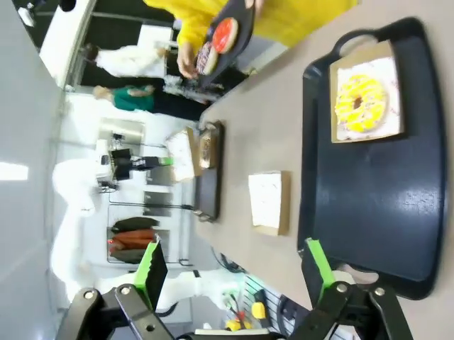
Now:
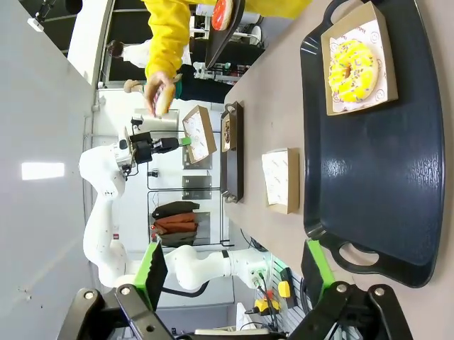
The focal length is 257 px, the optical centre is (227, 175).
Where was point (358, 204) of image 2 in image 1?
[357, 227]
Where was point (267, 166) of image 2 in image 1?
[253, 187]
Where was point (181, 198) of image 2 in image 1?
[141, 214]
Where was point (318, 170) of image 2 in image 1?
[314, 193]
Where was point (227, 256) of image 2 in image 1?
[198, 275]
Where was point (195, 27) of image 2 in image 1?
[171, 40]
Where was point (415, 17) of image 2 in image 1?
[426, 60]
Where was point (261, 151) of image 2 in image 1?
[245, 172]
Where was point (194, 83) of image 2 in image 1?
[163, 97]
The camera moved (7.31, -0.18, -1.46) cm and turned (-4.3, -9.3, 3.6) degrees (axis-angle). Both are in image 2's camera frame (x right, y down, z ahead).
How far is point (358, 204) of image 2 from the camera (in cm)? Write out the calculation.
Match in image 1: (357, 227)
Lens distortion: too large to triangulate
Depth ≈ 35.4 cm
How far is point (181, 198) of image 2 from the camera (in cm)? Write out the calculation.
Match in image 1: (141, 214)
Lens distortion: small
Corrected for the turn = (141, 214) rotated by (4.3, 9.3, -3.6) degrees = (188, 197)
Shift in x = 188 - 181 = 7 px, too small to triangulate
Depth ≈ 444.1 cm
